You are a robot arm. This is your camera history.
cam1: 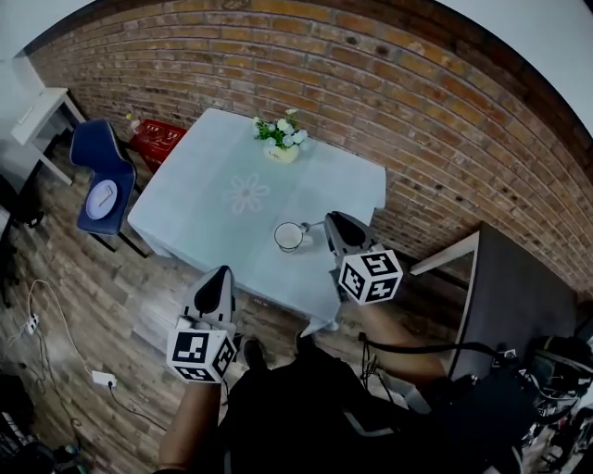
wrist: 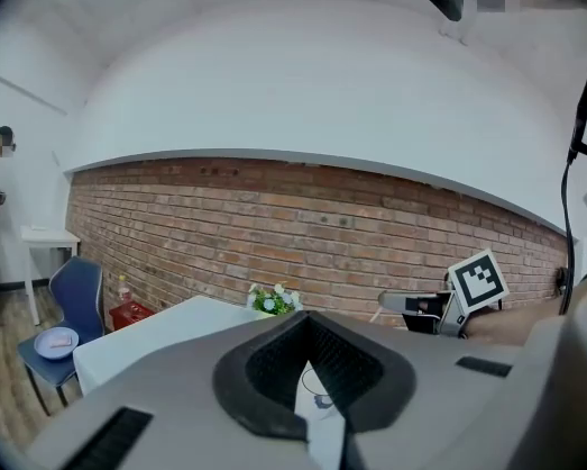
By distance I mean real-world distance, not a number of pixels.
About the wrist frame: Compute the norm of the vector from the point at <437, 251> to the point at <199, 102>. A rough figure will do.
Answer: 135 cm
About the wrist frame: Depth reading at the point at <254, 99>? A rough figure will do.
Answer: 61 cm
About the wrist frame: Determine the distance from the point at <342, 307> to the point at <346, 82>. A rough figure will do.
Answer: 99 cm
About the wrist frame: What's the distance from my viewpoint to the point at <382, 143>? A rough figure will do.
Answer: 54 cm
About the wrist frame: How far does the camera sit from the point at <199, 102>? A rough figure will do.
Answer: 65 cm
